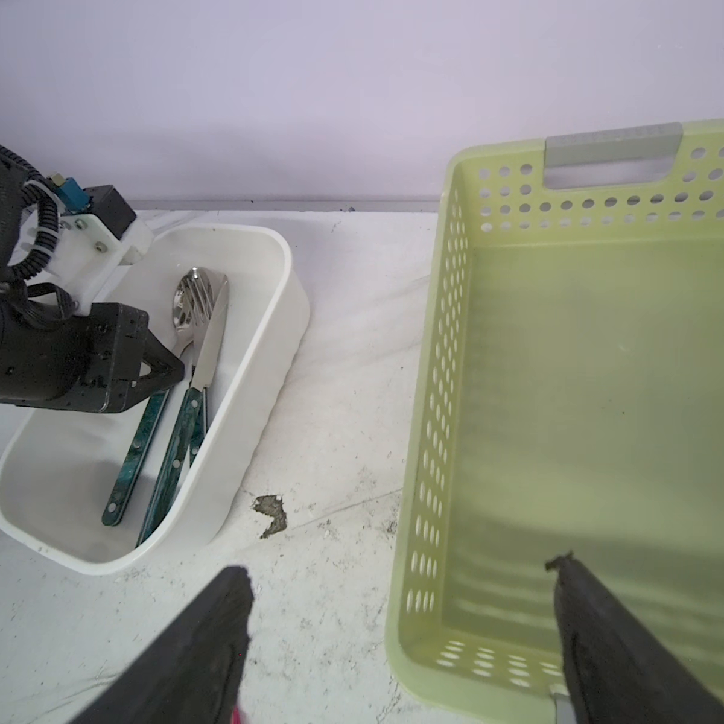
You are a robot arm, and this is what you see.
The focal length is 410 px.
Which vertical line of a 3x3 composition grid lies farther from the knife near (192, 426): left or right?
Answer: right
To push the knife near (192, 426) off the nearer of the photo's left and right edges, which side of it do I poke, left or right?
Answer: right
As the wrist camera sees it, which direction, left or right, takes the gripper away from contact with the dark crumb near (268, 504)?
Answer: right
